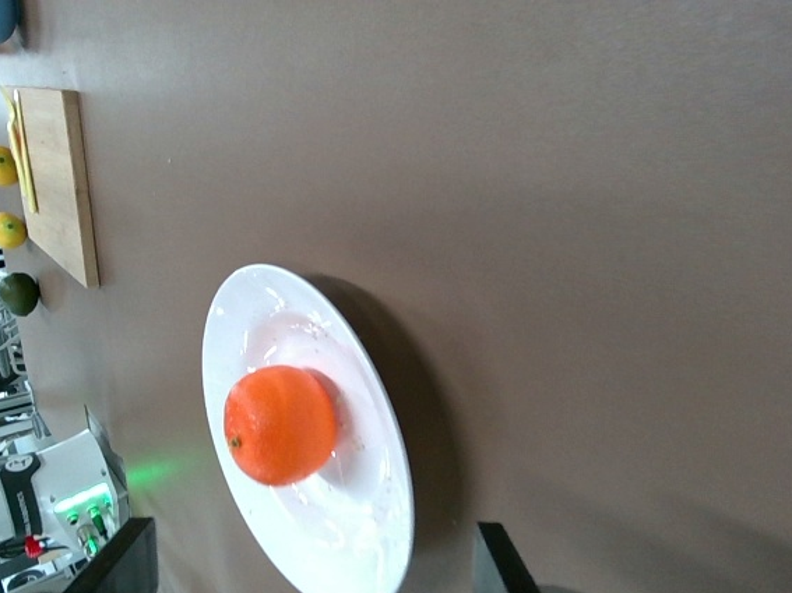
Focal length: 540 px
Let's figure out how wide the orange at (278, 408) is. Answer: 2.6 inches.
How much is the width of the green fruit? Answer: 2.6 inches.
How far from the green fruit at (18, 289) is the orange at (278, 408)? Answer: 36.4 inches.
